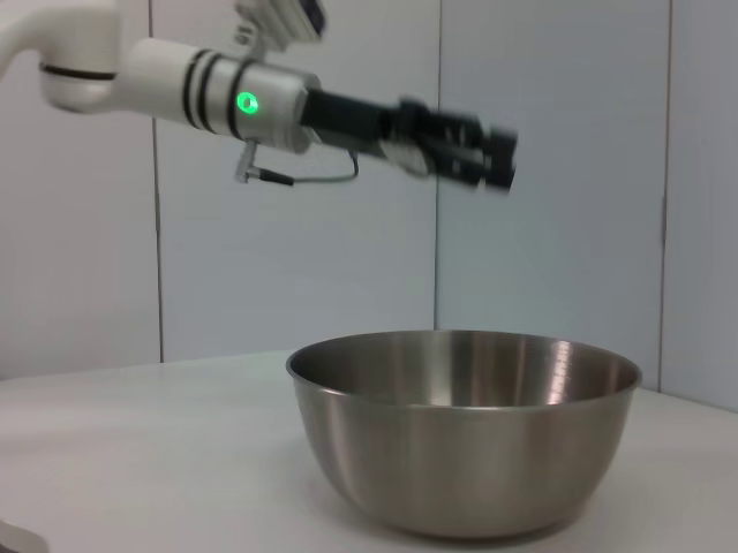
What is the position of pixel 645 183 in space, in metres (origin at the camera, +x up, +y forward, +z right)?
(0.094, 0.698, 0.266)

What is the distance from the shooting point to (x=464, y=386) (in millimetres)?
537

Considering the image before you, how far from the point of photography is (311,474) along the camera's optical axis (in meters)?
0.49

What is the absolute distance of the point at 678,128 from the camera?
663mm

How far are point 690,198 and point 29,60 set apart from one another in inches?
27.12

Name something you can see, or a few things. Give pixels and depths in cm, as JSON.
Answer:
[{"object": "bowl", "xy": [461, 442], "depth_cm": 35.3}, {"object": "tabletop", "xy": [140, 462], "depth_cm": 52.3}]

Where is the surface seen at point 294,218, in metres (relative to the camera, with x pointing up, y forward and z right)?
(0.077, 0.899, -0.106)

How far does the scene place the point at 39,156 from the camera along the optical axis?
76.8 centimetres

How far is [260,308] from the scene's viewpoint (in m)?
0.89

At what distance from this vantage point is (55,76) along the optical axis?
0.50 meters

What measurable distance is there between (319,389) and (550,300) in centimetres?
49.5

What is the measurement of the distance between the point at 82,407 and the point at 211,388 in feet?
0.40

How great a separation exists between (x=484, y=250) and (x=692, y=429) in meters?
0.38

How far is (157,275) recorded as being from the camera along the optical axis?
835 mm

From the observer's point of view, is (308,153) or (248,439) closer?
(248,439)

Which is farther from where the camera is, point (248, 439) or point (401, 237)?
point (401, 237)

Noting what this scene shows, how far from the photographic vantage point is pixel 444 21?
3.113 feet

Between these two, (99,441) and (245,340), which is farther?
(245,340)
